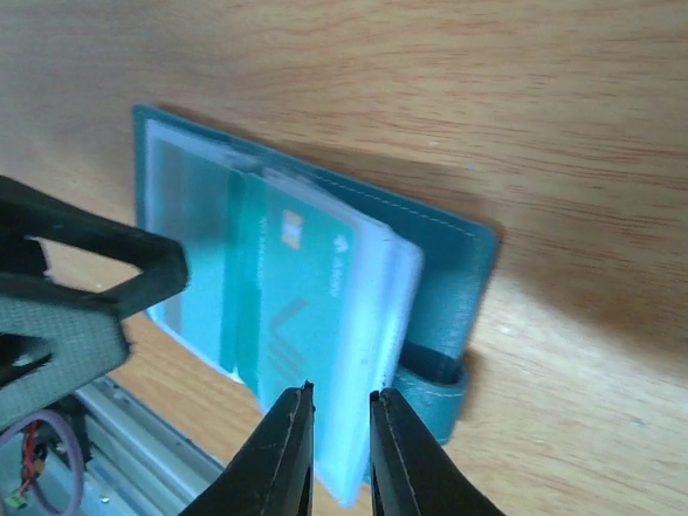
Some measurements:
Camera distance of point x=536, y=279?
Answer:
~11.4 centimetres
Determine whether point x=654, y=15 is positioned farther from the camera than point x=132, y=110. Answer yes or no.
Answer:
no
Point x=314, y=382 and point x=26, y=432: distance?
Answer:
~35.4 centimetres
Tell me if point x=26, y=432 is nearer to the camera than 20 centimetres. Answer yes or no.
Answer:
no
